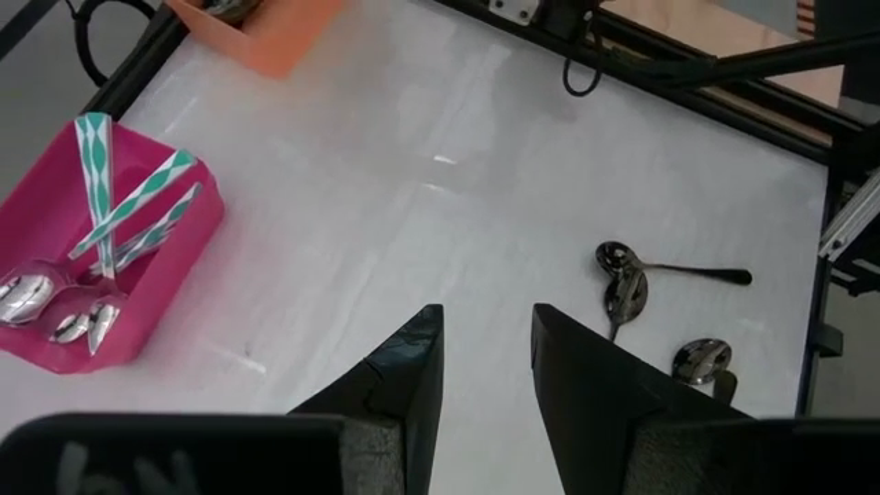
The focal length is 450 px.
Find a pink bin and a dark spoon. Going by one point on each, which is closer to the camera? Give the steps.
Pink bin: at (44, 211), depth ≈ 36.8 cm
Dark spoon: at (627, 288), depth ≈ 41.9 cm
Compare the depths: 36.8 < 41.9
Closer: pink bin
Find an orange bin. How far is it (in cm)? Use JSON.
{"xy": [270, 43], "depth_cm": 44.0}
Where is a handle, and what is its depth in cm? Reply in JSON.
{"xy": [182, 160], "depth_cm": 34.1}
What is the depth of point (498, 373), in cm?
40.4
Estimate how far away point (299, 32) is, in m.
0.464
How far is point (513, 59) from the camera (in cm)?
51.0
